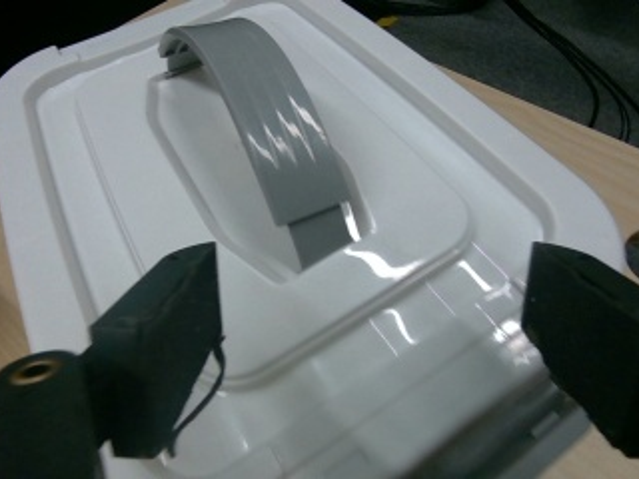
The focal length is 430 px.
Question: What's the depth to pixel x=52, y=300?
Answer: 0.4 feet.

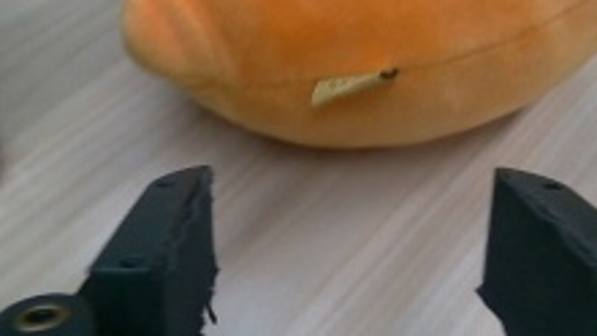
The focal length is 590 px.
Question: What's the depth to pixel x=248, y=266?
Answer: 0.5 feet.

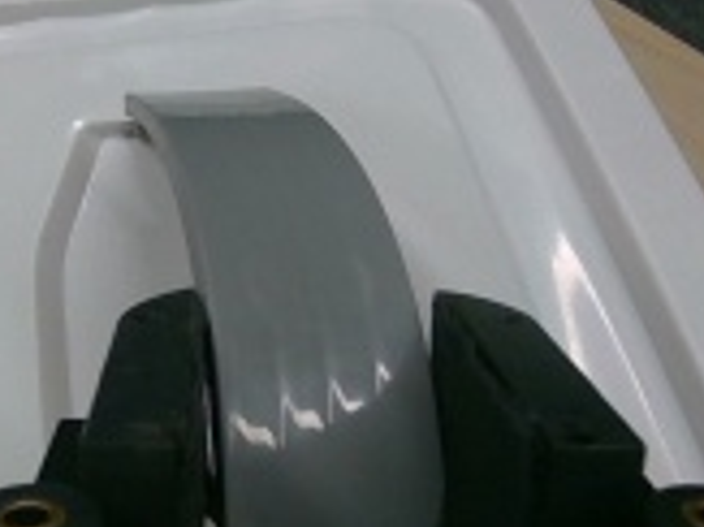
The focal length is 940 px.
Question: What's the depth to pixel x=23, y=15?
Answer: 1.0 feet.

